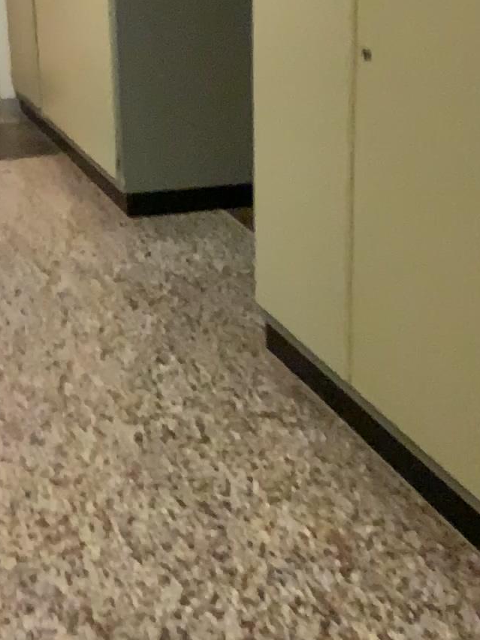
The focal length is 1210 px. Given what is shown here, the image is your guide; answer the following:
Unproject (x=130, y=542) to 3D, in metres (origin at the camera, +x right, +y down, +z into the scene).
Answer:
(-0.23, 0.47, 2.58)

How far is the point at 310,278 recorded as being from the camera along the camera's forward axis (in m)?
3.05

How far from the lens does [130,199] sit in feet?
15.1

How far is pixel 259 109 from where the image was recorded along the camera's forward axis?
3125 millimetres

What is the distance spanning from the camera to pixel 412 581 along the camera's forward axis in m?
2.44

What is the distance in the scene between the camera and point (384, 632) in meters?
2.30

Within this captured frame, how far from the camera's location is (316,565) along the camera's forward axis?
2.50m

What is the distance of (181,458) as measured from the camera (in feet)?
9.56

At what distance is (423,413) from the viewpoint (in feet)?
8.51

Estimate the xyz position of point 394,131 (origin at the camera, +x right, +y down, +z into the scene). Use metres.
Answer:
(0.32, -0.39, 2.51)

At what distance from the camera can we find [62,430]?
3.05 m
